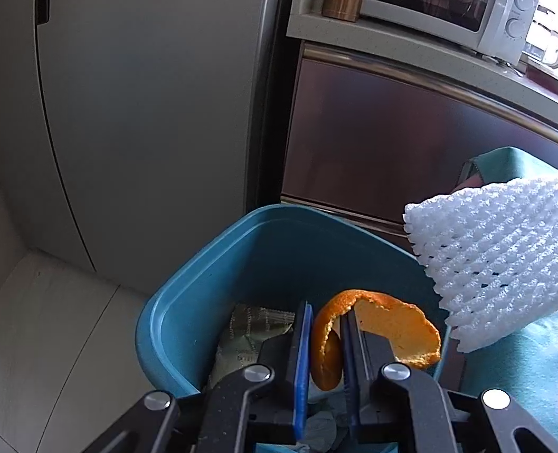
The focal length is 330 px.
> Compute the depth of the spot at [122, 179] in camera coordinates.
0.630 m.
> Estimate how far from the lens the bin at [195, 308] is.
0.248 m.
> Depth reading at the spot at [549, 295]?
0.091 m.
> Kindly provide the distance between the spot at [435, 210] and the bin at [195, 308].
0.192 m.
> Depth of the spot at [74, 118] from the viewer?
0.557 m.
